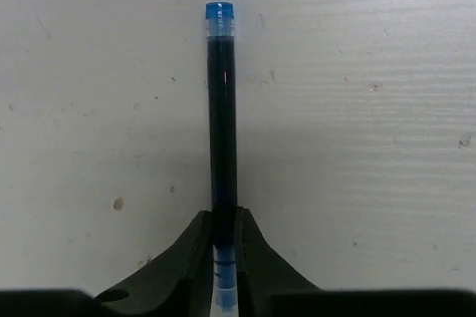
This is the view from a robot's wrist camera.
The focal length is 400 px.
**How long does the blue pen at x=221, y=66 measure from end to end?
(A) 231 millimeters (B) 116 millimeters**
(B) 116 millimeters

